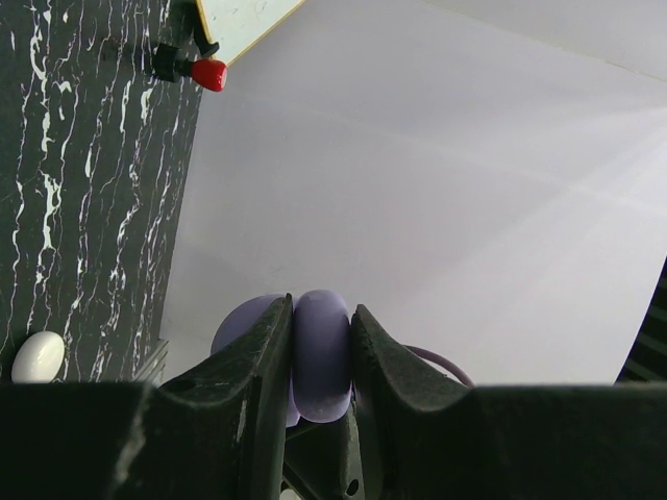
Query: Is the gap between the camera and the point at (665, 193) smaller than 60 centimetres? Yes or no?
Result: No.
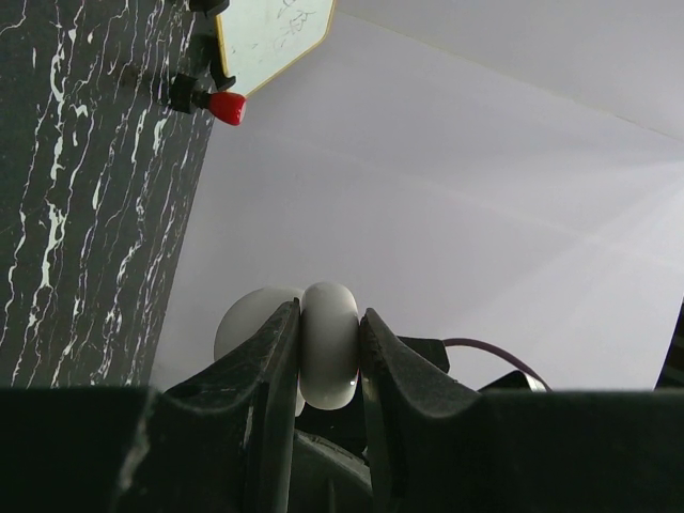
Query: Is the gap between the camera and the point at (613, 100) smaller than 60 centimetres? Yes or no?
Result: No.
